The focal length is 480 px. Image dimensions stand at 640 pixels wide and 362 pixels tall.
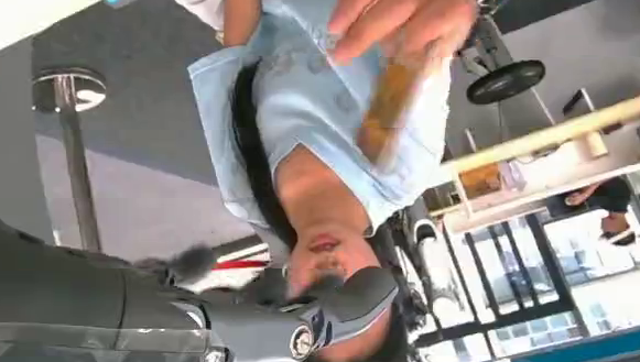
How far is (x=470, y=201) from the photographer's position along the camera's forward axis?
2868mm

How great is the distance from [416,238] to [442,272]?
0.158 meters

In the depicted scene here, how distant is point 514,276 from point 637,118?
69.88 inches

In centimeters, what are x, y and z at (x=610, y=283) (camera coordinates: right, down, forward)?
(223.2, 78.9, 391.3)

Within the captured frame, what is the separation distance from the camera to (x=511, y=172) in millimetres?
2869

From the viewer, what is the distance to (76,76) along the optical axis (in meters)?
1.942

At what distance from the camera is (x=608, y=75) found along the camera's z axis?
278.9 centimetres

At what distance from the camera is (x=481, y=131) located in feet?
8.888

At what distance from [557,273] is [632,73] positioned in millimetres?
1843

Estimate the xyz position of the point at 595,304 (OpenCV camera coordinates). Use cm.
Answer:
(213.4, 96.0, 394.5)

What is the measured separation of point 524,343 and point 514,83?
2691 mm

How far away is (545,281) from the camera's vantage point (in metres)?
4.056

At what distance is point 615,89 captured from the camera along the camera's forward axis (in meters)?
2.774

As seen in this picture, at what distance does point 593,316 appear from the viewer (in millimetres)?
3942

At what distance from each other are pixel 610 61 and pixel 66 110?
2.877 metres

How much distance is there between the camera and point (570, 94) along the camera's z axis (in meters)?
2.812

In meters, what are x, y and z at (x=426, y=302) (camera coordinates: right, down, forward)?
(0.399, 0.458, 1.865)
